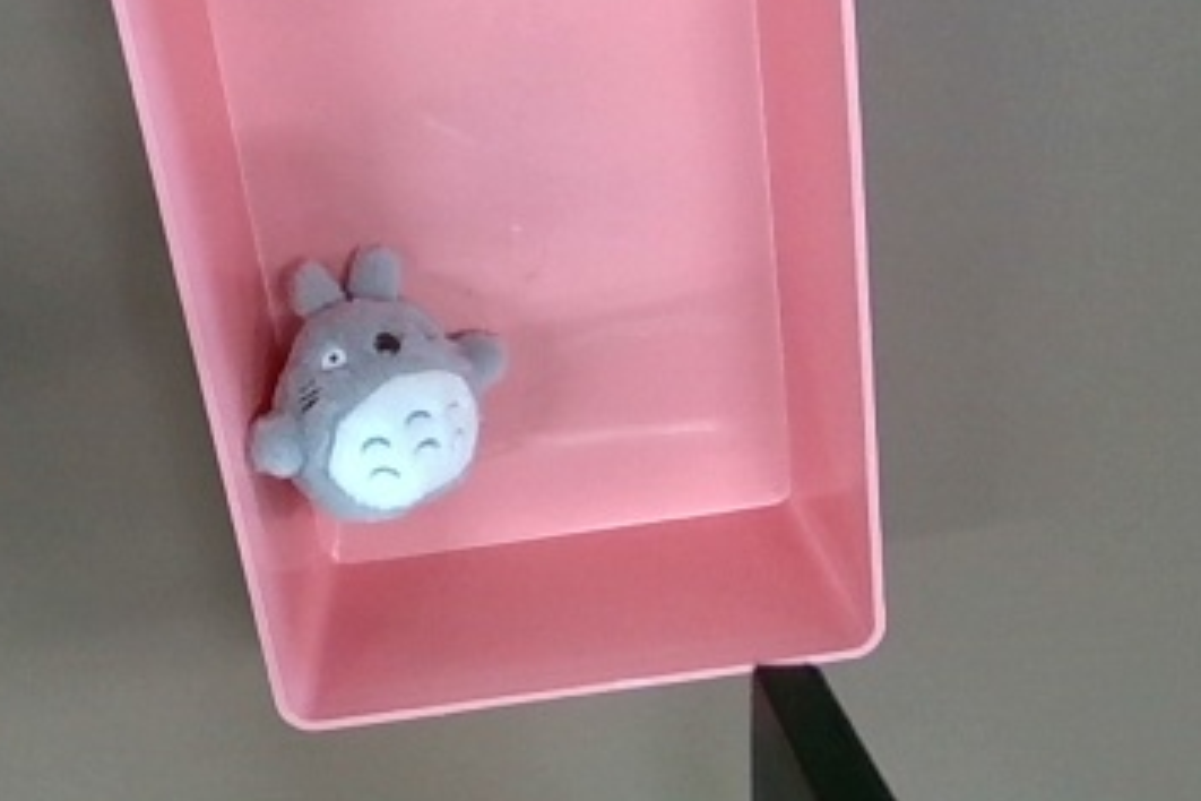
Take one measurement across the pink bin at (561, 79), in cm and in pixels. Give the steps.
Real size: about 24.3 cm
Edge pixels: (191, 335), (865, 230)
Apparent size = sqrt((865 - 191)^2 + (335 - 230)^2) = 682 px
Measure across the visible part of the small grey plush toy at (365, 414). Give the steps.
Real size: about 8.6 cm
Edge pixels: (333, 510), (404, 304)
Apparent size = sqrt((404 - 333)^2 + (510 - 304)^2) = 218 px
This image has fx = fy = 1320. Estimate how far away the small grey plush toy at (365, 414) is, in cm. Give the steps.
Depth = focal length * real size / apparent size = 1320 * 8.6 / 218 = 52.1 cm
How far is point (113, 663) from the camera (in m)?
0.627
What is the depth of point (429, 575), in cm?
59.8
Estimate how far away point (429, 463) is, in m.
0.518
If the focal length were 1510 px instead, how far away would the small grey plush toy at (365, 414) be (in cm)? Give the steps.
Depth = focal length * real size / apparent size = 1510 * 8.6 / 218 = 59.6 cm
